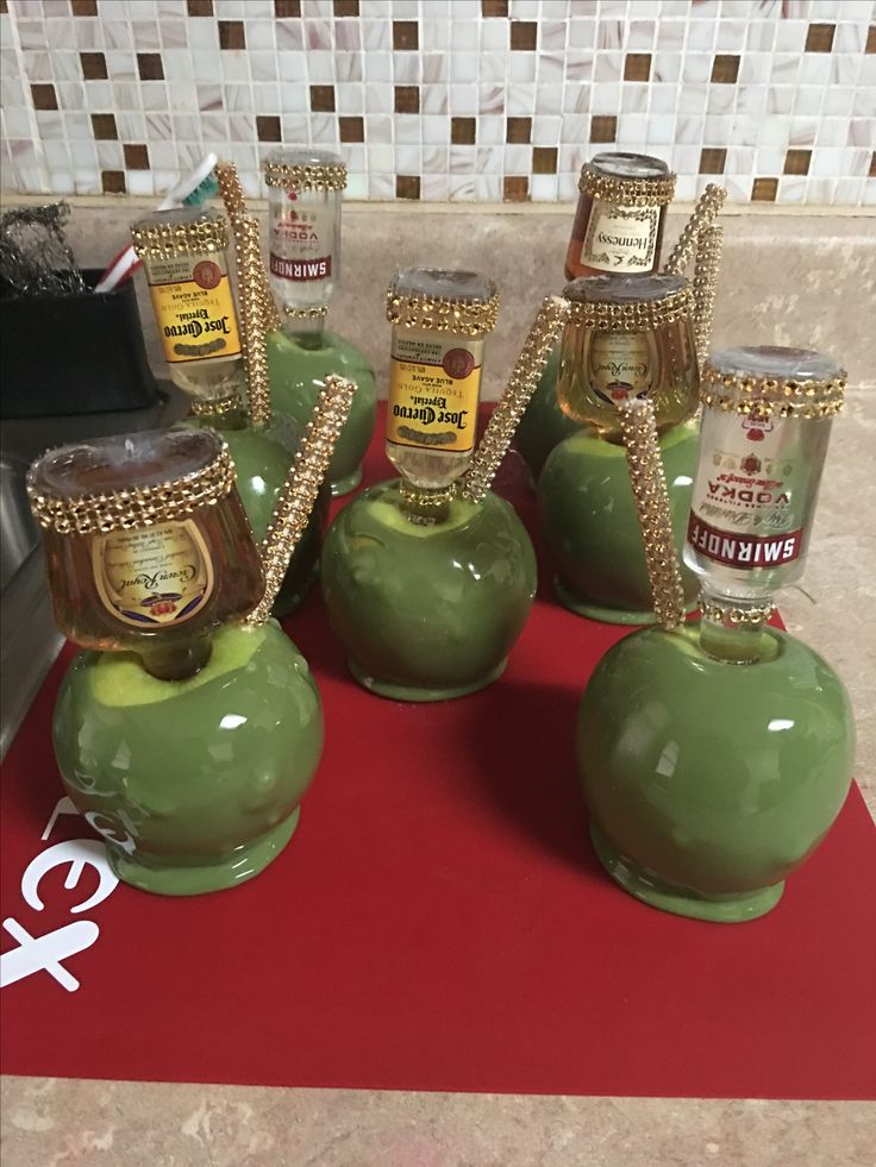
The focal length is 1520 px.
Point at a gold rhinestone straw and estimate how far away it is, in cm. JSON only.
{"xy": [301, 489], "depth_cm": 49.4}
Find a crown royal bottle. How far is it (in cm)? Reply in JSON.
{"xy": [146, 544], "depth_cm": 42.9}
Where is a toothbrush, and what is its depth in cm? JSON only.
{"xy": [174, 198], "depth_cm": 68.7}
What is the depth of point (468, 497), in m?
0.552
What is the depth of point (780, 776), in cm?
44.7
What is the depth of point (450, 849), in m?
0.504
